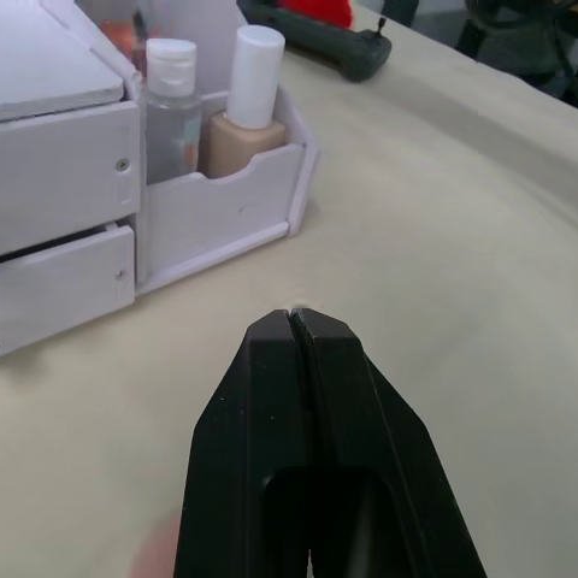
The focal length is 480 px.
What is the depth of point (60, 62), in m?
0.185
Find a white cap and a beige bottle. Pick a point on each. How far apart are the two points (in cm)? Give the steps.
White cap: at (259, 51), depth ≈ 24.0 cm
Beige bottle: at (245, 131), depth ≈ 26.5 cm
Difference across the image ≈ 3.4 cm
Depth difference = 26.5 − 24.0 = 2.5 cm
Straight-line distance = √(difference across the image² + depth difference²) = √(3.4² + 2.5²) = 4.2 cm
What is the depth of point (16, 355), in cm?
22.7
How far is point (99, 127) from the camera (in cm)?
17.8
